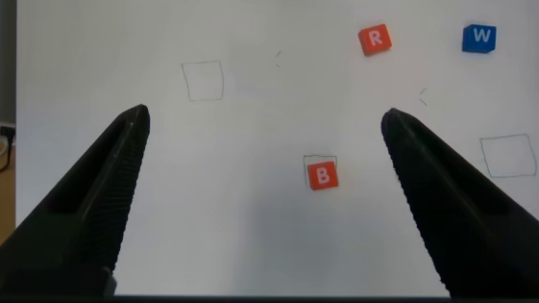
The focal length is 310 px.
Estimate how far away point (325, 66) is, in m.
0.383
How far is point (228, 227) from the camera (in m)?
0.371
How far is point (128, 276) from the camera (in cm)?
36.8
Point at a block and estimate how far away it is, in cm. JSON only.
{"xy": [478, 35], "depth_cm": 36.6}
